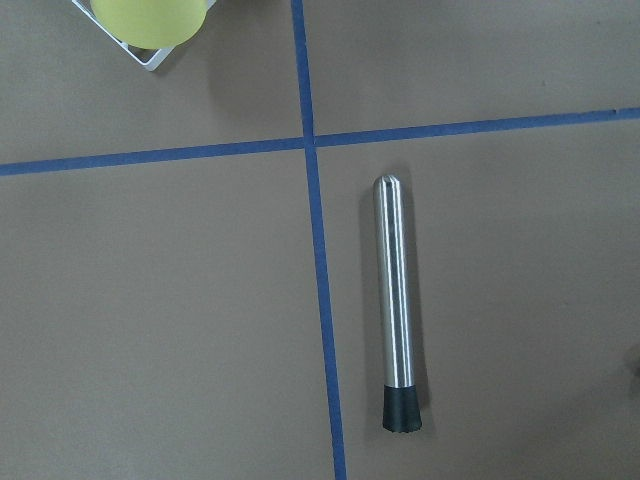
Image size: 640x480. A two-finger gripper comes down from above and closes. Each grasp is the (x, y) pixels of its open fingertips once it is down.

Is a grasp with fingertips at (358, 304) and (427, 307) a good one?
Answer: Yes

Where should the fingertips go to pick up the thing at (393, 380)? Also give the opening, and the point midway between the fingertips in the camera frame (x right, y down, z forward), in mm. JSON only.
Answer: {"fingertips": [[365, 301], [420, 299]], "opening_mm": 47, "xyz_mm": [62, 49, 396]}

